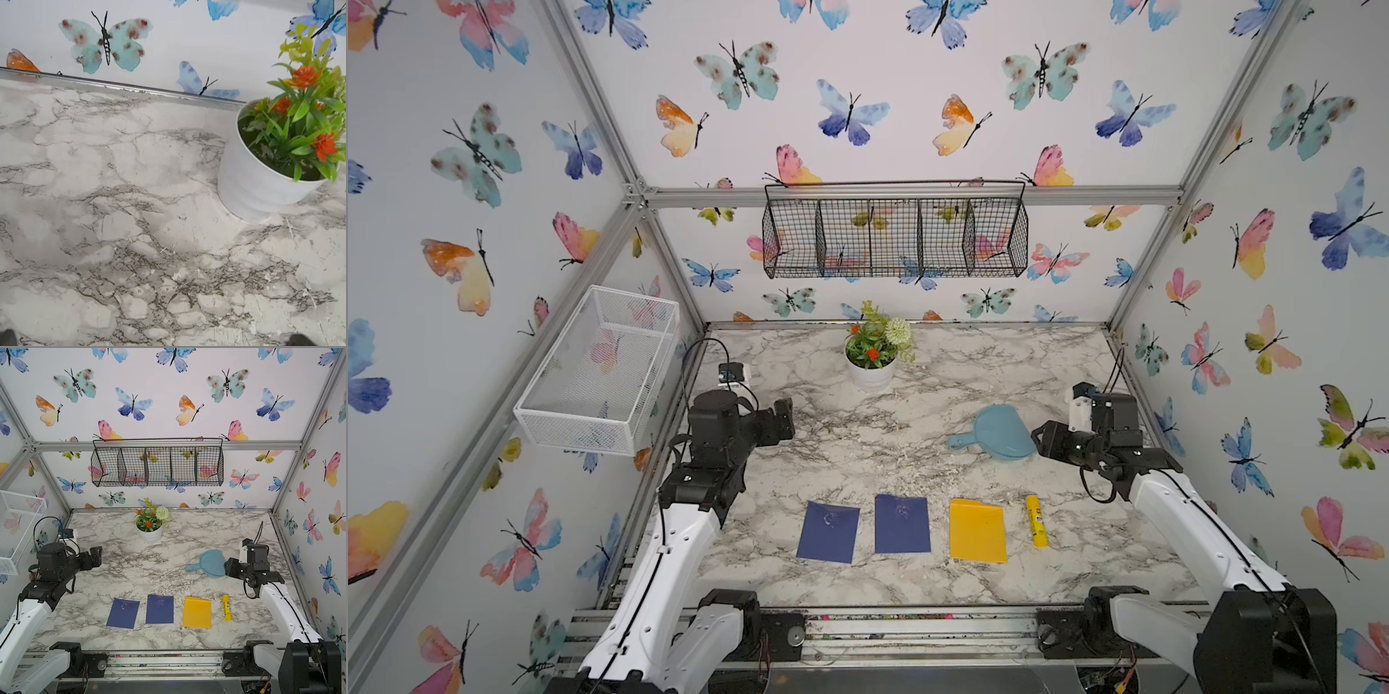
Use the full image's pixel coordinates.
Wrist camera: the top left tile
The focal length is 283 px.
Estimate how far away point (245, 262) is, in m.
0.364
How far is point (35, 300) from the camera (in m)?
0.305
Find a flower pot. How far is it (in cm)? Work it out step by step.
Location: (261, 179)
Edges: (229, 139), (287, 208)
Apparent span = √((287 - 229)² + (208 - 139)²) = 90 px
Actual span ≈ 10.4 cm
Distance = focal length × actual span / apparent span = 283 × 10.4 / 90 = 32.7 cm
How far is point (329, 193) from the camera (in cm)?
45.2
